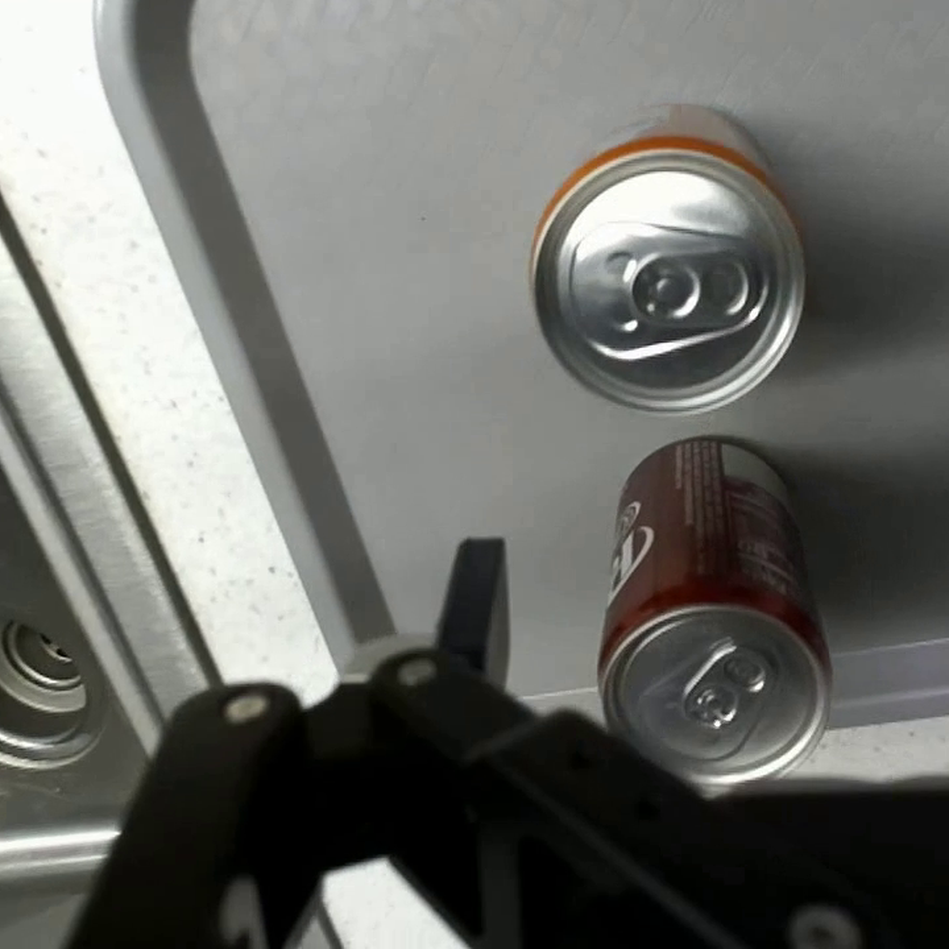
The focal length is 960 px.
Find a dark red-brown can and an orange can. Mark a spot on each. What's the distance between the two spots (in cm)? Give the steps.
Dark red-brown can: pixel (707, 568), depth ≈ 23.1 cm
Orange can: pixel (668, 277), depth ≈ 18.9 cm
Difference across the image ≈ 6.3 cm
Depth difference = 23.1 - 18.9 = 4.2 cm
Distance = √(difference across the image² + depth difference²) = √(6.3² + 4.2²) = 7.6 cm
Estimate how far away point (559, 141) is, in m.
0.279
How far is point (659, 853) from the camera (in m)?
0.078
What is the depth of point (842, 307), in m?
0.291
